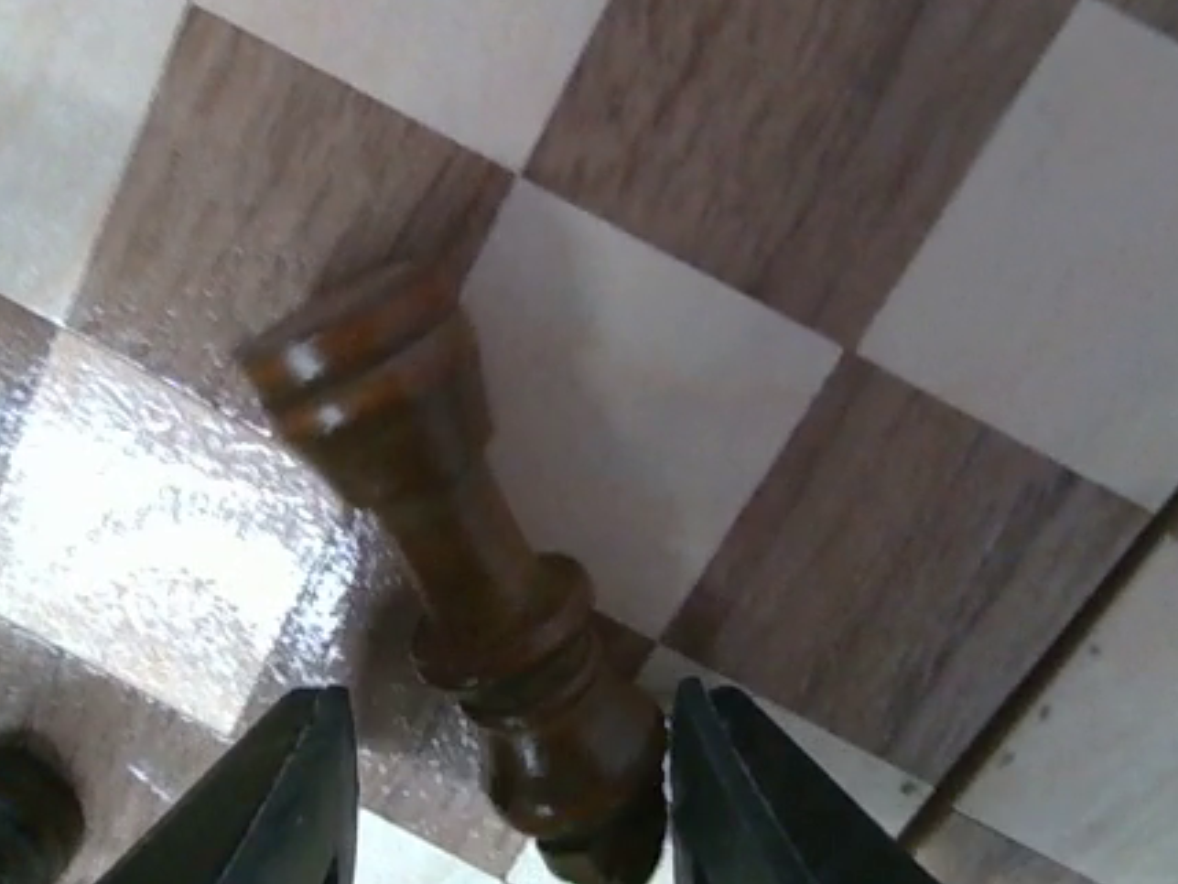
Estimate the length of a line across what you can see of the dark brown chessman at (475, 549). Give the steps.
Physical size: about 5.7 cm
Edges: (332, 295), (654, 867)
Size in the image = sqrt((654 - 332)^2 + (867 - 295)^2) = 656 px
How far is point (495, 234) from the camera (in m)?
0.087
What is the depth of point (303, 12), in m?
0.084
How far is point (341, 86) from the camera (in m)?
0.085
